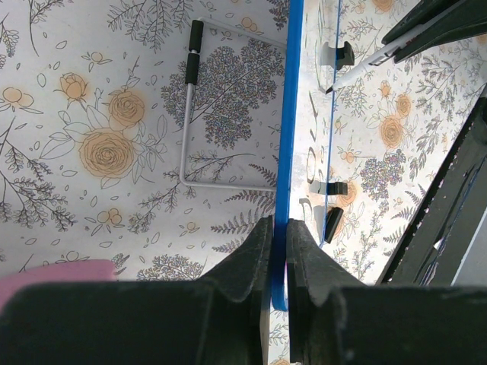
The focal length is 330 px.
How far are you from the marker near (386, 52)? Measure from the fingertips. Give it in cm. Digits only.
16.7
